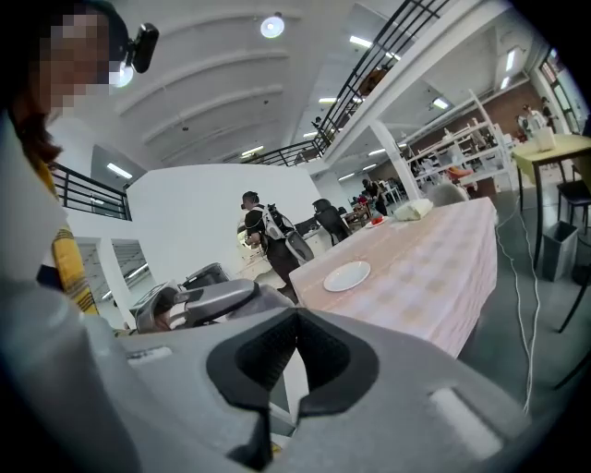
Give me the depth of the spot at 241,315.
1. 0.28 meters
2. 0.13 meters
2
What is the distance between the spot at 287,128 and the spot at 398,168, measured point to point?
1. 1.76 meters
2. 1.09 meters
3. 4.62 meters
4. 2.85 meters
3
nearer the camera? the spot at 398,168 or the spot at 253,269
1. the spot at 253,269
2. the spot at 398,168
1
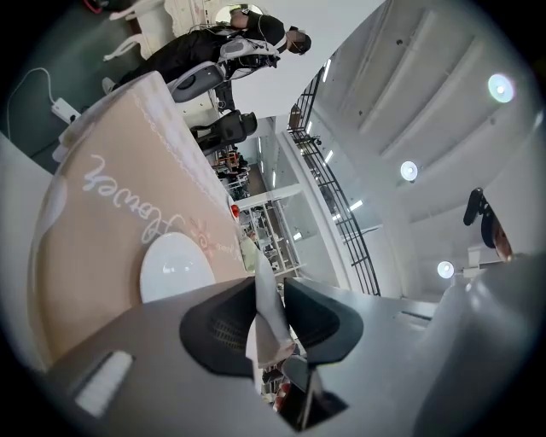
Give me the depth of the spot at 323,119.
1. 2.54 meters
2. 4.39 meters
2
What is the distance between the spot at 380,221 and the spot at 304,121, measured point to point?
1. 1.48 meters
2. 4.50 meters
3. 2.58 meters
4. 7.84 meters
2
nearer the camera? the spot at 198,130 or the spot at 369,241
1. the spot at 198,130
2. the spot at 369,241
1
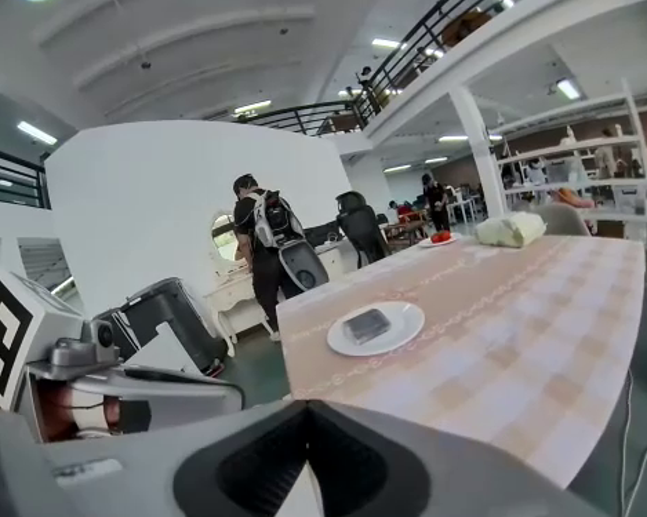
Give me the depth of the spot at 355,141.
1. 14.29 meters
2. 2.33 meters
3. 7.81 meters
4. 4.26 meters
4
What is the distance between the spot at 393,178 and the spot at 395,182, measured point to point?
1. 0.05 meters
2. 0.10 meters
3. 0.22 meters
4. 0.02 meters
2
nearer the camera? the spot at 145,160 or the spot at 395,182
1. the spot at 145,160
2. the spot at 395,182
1
